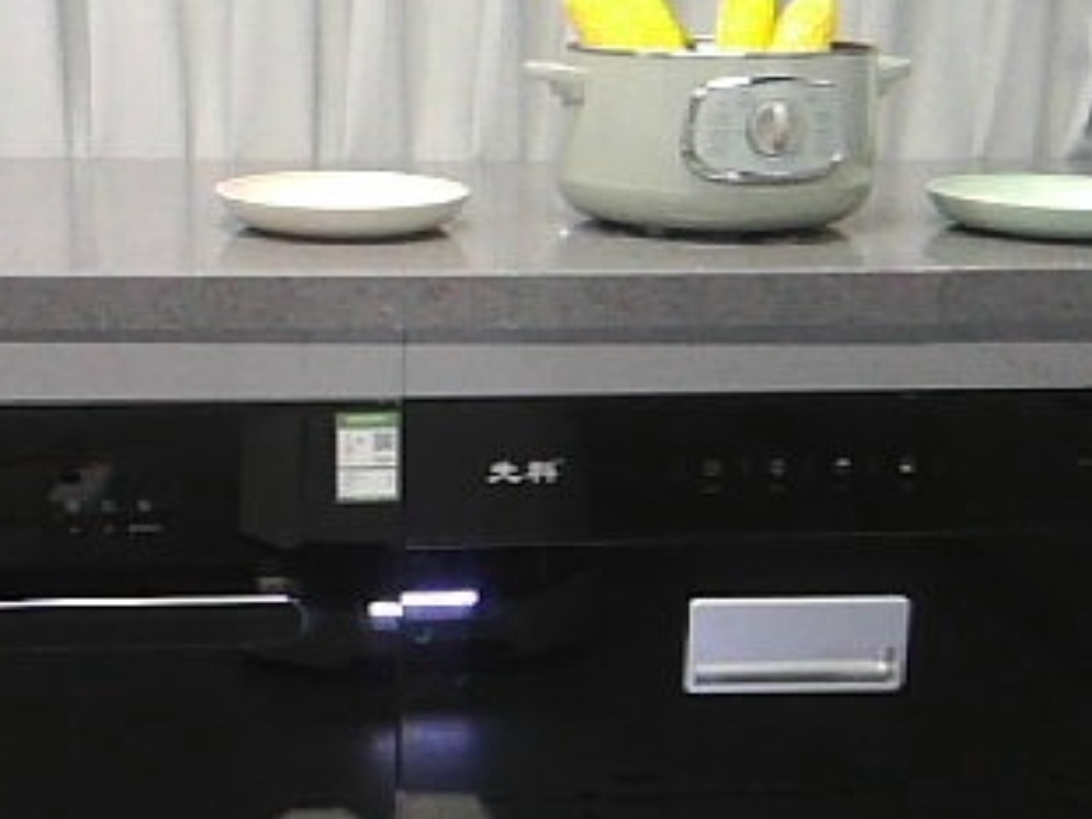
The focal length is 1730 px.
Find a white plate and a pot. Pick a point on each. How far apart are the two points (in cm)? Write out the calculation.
White plate: at (330, 215), depth ≈ 125.9 cm
Pot: at (691, 138), depth ≈ 124.9 cm
Offset across the image ≈ 26.5 cm
Depth offset = 125.9 − 124.9 = 1.0 cm
Total distance = √(offset across the image² + depth offset²) = √(26.5² + 1.0²) = 26.5 cm
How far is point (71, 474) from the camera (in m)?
1.198
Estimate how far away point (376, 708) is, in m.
1.265
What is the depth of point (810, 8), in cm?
138.3
